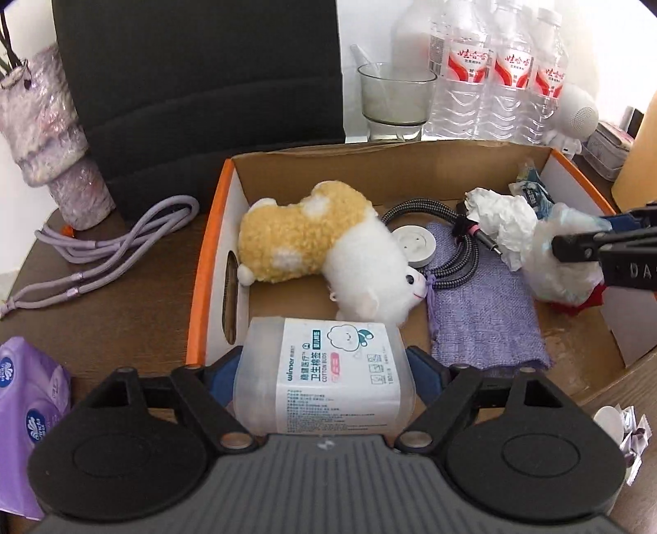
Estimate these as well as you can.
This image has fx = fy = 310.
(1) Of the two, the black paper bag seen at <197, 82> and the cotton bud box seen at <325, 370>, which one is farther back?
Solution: black paper bag
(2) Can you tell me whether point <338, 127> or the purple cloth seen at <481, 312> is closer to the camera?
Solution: purple cloth seen at <481, 312>
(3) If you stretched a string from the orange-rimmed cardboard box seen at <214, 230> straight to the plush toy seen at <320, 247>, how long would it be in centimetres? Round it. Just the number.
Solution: 7
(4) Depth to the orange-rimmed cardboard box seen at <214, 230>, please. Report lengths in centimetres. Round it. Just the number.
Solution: 18
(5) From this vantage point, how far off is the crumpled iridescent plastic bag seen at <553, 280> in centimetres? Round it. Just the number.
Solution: 17
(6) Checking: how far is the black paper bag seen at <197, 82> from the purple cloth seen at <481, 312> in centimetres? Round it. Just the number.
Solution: 28
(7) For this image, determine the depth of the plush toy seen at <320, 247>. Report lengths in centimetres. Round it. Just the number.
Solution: 20
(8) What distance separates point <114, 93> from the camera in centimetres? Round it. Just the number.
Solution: 19
